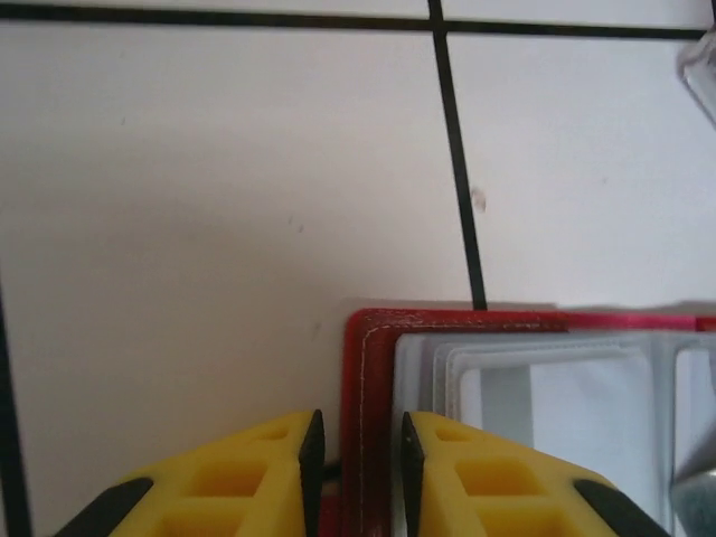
camera depth of the spot at pixel (632, 436) (centimetres): 11
the spot at pixel (669, 282) distance to camera (centimetres): 13
the spot at pixel (430, 297) distance to camera (centimetres): 10
measured depth of the spot at pixel (561, 354) (centimetres): 11
nearest pick (the spot at pixel (582, 226), the spot at pixel (373, 441)): spot at pixel (373, 441)
depth of the spot at pixel (384, 361) (centimetres): 10
